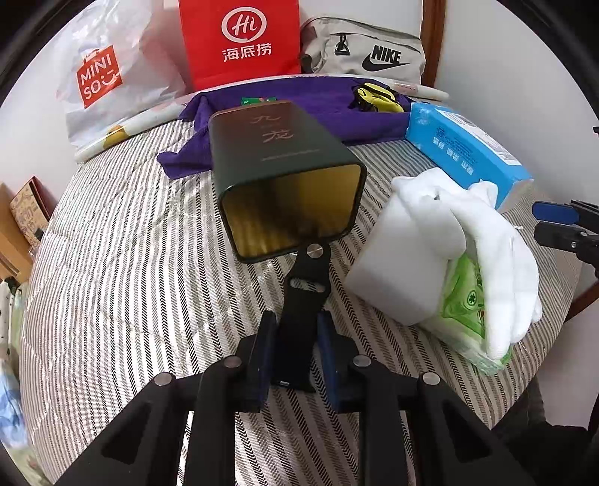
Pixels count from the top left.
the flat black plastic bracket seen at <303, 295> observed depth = 0.123m
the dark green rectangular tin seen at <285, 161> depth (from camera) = 0.105m
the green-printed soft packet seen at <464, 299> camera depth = 0.106m
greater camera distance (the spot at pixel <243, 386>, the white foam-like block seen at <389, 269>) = the white foam-like block seen at <389, 269>
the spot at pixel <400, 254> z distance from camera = 0.114m
